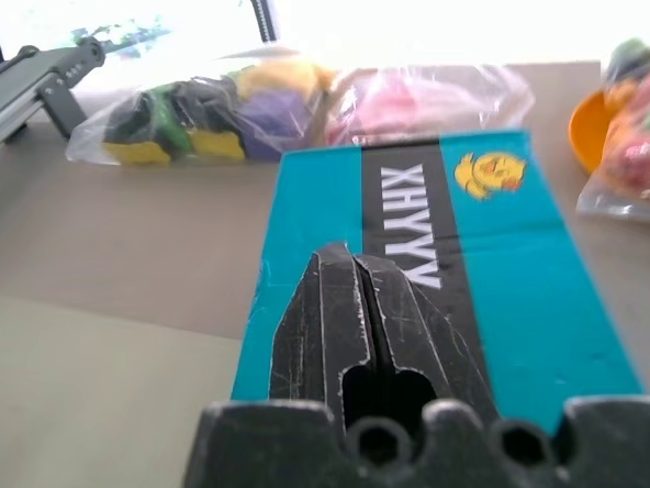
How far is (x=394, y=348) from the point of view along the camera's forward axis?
6.3 cm

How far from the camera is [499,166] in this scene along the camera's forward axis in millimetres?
175

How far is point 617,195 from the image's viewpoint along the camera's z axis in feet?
0.93

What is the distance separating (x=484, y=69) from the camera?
1.254 feet

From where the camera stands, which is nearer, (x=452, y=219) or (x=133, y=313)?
(x=452, y=219)

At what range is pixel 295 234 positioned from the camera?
168 mm

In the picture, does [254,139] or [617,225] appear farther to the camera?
[254,139]

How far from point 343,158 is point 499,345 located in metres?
0.11

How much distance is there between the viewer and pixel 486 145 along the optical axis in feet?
0.60

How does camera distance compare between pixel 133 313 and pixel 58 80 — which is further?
pixel 58 80

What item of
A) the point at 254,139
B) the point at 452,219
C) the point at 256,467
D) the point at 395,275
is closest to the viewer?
the point at 256,467

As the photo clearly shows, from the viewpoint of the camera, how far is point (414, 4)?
61.9 cm

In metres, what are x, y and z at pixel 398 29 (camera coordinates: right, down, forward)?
(0.110, -0.323, 0.651)

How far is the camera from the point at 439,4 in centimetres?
60.7

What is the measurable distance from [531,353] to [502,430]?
75 mm

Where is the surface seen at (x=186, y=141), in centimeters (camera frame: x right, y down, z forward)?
(-13.3, -9.9, 41.5)

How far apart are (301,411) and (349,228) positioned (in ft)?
0.37

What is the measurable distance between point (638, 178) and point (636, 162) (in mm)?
11

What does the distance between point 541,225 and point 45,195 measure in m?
0.49

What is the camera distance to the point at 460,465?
0.05 meters

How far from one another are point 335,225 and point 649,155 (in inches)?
9.27

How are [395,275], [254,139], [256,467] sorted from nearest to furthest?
[256,467] → [395,275] → [254,139]

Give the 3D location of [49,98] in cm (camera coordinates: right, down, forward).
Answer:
(-31.8, -16.9, 49.4)
